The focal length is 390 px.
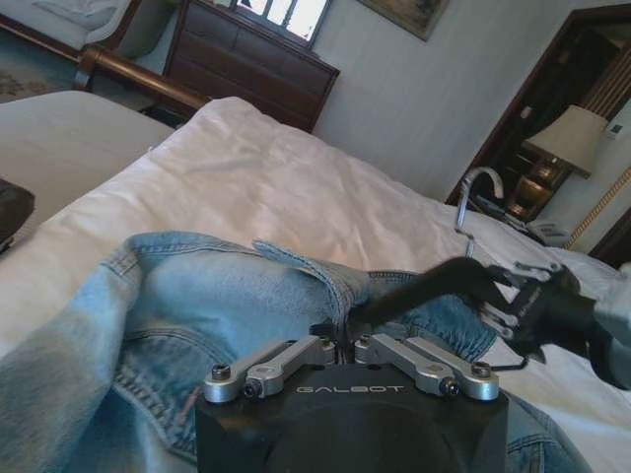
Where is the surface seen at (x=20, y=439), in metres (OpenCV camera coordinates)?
(-0.154, 0.103, 0.201)

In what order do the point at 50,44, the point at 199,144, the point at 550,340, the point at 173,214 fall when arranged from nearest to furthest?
the point at 550,340
the point at 173,214
the point at 199,144
the point at 50,44

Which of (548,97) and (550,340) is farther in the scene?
(548,97)

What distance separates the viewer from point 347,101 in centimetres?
341.0

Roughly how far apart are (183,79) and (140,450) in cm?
297.3

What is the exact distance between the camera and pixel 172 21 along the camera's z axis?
2863mm

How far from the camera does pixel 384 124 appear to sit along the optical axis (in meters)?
3.523

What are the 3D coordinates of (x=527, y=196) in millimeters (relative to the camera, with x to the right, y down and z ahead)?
(1356, -286, 2483)

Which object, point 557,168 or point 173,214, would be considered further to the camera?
point 557,168

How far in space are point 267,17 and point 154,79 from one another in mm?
1975

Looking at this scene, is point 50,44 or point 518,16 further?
point 518,16

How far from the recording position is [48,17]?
233.9 centimetres

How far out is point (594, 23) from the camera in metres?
2.962

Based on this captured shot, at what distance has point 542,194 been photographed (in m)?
2.440

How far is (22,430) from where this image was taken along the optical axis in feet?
0.671

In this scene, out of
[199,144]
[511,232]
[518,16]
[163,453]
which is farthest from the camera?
[518,16]

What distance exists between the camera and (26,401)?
21.7cm

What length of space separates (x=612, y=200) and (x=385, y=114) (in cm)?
190.6

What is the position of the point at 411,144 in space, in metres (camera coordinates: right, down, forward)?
(0.886, -0.904, 3.628)

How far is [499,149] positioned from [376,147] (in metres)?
1.121

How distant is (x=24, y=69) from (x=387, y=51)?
2632mm

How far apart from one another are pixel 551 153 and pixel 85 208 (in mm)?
2501

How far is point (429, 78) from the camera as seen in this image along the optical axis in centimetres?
337.0
